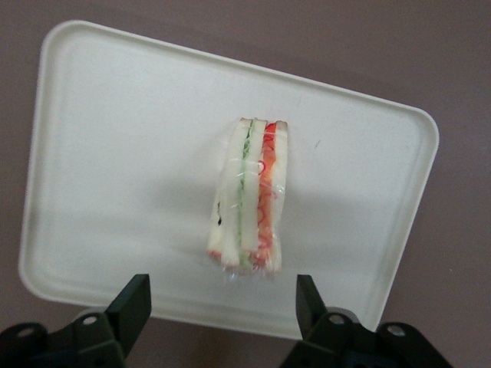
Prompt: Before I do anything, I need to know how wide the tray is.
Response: 272 mm

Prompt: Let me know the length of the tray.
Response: 387 mm

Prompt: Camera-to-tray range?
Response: 278 mm

